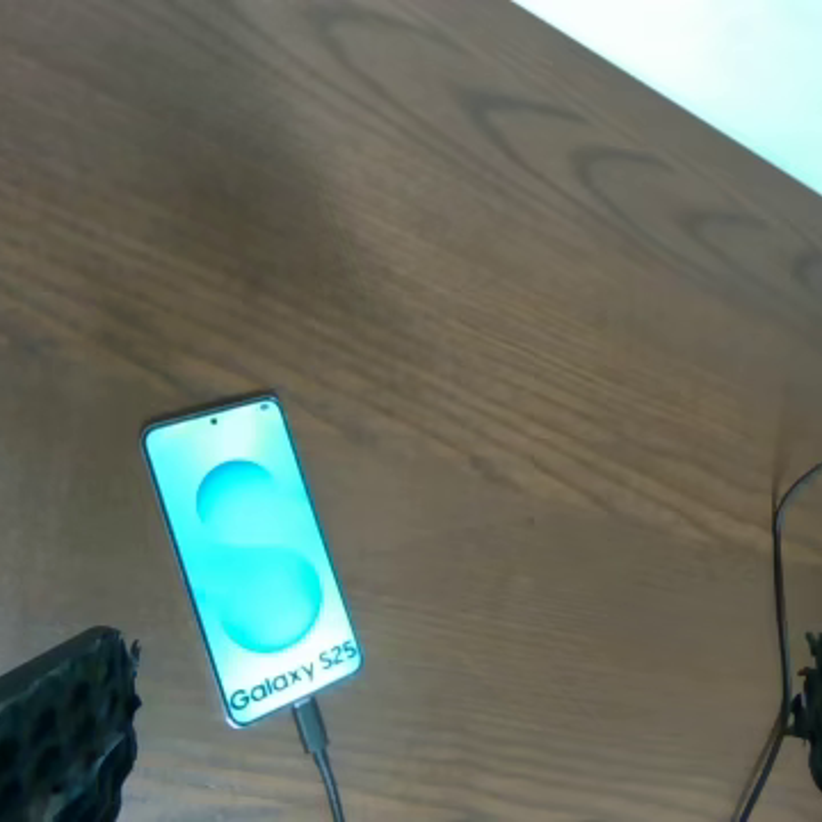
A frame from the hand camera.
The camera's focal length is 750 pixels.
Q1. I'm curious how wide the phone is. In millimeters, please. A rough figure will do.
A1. 68 millimetres

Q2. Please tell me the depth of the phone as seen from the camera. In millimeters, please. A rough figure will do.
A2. 355 millimetres

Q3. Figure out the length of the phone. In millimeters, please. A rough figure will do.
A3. 146 millimetres

